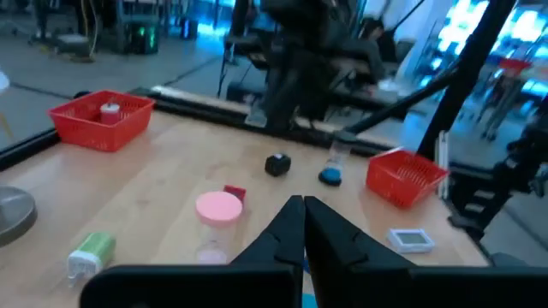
Operator: farther from camera: the point at x=327, y=41 than the point at x=309, y=218? Write 1 for yes and 0 for no.
Robot: 1
Operator: farther from camera: the point at x=44, y=89 than the point at x=500, y=242? Write 1 for yes and 0 for no.
Robot: 1
Operator: farther from camera: the point at x=143, y=163 than the point at x=423, y=94? Write 1 for yes and 0 for no.
Robot: 0
Operator: Tell me the distance from the viewpoint to the point at x=91, y=236. Answer in a sentence.
Robot: From the look of it, the point at x=91, y=236 is 28.4 cm from the camera.
Operator: Compute the norm of the vector from the point at x=309, y=218 to the point at x=44, y=89. Answer in a sentence.
Robot: A string stretched from the point at x=309, y=218 to the point at x=44, y=89 would measure 347.6 cm.
Operator: Give me the direct distance from the point at x=143, y=163 to the point at x=327, y=41. Answer in a sentence.
Robot: The point at x=143, y=163 and the point at x=327, y=41 sit about 35.0 cm from each other.
